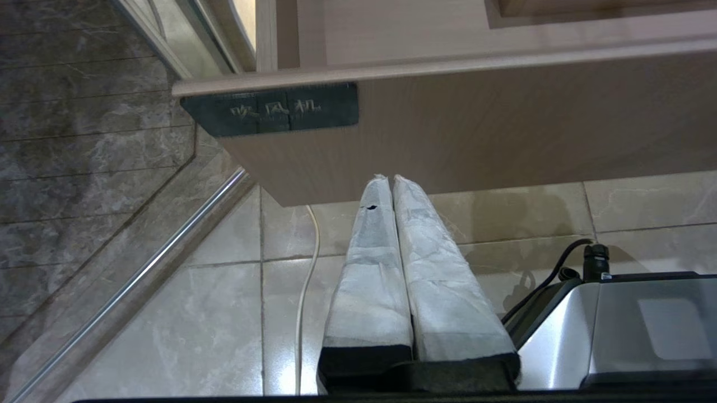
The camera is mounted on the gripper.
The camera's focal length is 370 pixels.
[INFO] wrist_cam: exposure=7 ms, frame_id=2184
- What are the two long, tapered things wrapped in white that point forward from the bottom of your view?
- They are the two fingers of my gripper.
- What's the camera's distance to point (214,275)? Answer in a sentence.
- The camera is 61 centimetres from point (214,275).
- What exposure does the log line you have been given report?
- The log line reports an exposure of 7 ms.
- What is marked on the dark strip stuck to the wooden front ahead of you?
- It has light handwritten Chinese characters reading 吹风机, which means hair dryer.
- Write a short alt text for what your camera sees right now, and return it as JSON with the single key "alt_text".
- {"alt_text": "A gripper with two white-wrapped fingers in front of an open light wood drawer, above a shiny tiled floor."}
